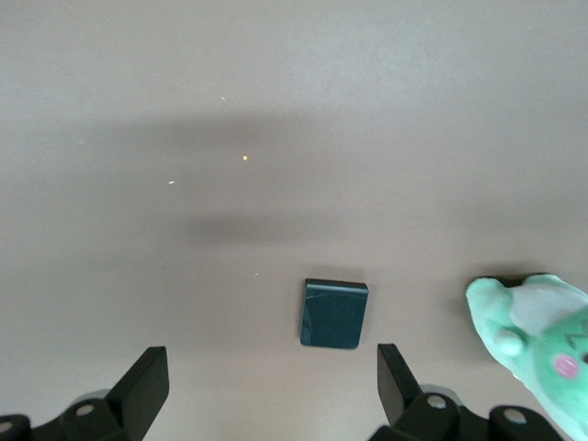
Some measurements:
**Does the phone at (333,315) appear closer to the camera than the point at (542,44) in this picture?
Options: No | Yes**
No

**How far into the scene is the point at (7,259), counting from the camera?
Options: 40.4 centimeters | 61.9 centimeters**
40.4 centimeters

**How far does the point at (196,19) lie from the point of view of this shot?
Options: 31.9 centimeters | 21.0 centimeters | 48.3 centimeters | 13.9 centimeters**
31.9 centimeters

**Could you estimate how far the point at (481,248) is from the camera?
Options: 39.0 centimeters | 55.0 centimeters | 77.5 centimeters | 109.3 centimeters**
39.0 centimeters

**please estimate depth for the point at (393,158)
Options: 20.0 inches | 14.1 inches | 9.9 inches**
14.1 inches

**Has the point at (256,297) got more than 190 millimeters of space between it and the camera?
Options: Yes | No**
Yes

